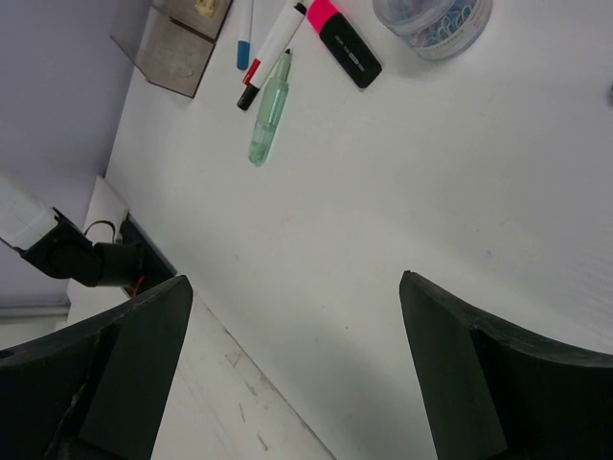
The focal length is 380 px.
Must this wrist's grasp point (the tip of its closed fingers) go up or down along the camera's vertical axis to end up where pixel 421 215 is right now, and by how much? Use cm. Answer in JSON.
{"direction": "up", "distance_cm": 3.2}

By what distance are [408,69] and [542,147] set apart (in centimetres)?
11.6

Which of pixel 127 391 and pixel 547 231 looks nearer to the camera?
pixel 127 391

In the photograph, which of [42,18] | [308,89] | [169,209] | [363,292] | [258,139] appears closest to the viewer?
[363,292]

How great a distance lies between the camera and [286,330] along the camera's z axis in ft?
1.136

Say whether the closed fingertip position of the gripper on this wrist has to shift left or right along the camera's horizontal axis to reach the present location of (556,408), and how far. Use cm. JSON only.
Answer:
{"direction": "right", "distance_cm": 4.2}

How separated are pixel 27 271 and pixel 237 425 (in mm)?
619

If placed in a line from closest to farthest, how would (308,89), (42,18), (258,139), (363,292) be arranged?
(363,292)
(308,89)
(258,139)
(42,18)

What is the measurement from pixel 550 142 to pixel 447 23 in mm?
96

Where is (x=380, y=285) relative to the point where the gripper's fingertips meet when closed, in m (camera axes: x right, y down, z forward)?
(0.059, 0.020, 0.133)

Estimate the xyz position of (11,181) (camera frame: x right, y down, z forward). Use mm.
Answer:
(-331, -57, 418)

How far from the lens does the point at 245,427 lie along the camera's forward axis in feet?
1.210

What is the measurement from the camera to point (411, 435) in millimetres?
254

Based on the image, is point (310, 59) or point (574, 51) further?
point (310, 59)

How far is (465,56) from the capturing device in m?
0.253

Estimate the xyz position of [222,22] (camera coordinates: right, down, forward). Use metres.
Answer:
(-0.108, -0.264, 0.471)

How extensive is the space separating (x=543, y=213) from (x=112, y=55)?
0.732 m

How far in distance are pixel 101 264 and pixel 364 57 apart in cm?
41.3

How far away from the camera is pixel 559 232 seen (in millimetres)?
206

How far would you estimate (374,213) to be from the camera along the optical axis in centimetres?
29.2

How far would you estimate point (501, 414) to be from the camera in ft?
0.234

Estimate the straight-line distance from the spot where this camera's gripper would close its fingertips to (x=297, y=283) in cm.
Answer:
19.5

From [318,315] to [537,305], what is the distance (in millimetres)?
166

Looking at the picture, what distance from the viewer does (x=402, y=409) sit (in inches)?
10.25

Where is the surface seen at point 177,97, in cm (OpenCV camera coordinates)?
(-18.9, -19.6, 54.4)

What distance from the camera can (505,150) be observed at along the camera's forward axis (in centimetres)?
23.0

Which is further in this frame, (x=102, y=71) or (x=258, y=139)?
(x=102, y=71)
